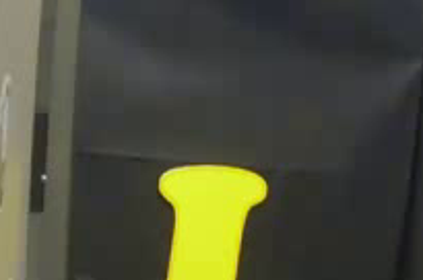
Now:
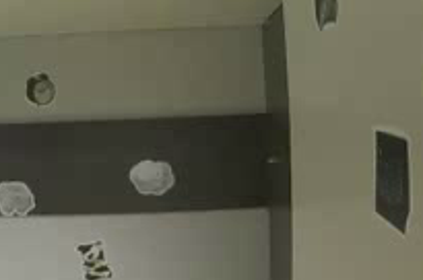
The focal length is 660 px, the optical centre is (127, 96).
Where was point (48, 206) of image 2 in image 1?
out of view
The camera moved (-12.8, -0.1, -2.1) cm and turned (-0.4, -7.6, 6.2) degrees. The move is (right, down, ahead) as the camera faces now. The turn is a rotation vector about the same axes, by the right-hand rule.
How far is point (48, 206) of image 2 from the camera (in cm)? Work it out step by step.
In image 1: out of view, so can't triangulate
Depth ≈ 71.5 cm
